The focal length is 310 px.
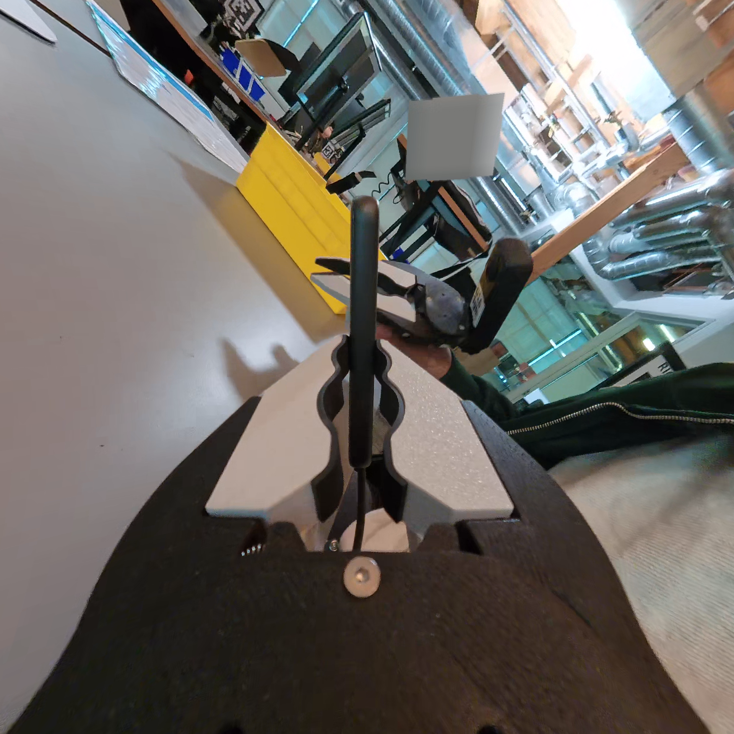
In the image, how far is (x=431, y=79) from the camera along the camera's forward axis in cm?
465.4

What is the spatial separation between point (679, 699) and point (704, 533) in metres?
0.246

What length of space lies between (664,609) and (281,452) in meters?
0.250

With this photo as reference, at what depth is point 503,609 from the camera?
0.047 m

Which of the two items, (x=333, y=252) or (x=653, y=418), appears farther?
(x=333, y=252)

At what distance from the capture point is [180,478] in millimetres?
70

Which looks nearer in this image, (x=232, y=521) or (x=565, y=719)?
(x=565, y=719)

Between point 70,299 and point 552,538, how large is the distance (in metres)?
0.213

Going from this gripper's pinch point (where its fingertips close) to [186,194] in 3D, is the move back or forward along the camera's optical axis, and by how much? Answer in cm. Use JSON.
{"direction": "forward", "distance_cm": 17.9}

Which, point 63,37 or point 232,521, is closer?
point 232,521

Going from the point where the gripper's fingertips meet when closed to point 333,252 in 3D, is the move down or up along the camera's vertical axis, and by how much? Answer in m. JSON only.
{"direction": "up", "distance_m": 0.153}

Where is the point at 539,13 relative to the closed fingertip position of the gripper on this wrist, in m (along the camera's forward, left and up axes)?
(3.064, -1.807, 3.682)

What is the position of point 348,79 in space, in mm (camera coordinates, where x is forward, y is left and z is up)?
(1149, 69, 1073)

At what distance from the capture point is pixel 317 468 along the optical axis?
0.072m

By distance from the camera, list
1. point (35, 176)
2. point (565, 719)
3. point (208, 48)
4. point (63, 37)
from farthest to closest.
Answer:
1. point (208, 48)
2. point (63, 37)
3. point (35, 176)
4. point (565, 719)

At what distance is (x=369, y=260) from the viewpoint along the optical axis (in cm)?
12.2

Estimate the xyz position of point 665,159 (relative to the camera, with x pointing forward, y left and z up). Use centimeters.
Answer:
(233.6, -226.4, 157.0)

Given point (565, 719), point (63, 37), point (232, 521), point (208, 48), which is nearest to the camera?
point (565, 719)

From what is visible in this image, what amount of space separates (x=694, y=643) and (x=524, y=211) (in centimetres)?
584.7

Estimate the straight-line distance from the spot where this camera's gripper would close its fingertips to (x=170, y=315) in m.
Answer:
0.135

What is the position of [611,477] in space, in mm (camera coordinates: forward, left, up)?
(288, -229, -103)

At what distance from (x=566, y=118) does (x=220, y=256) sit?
5.234 m

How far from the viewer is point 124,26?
1.736 metres

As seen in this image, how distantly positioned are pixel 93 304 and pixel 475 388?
394 millimetres

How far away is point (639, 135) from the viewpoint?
240.7cm

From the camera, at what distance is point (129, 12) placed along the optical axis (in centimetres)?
174.6

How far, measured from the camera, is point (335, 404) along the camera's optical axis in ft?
0.349
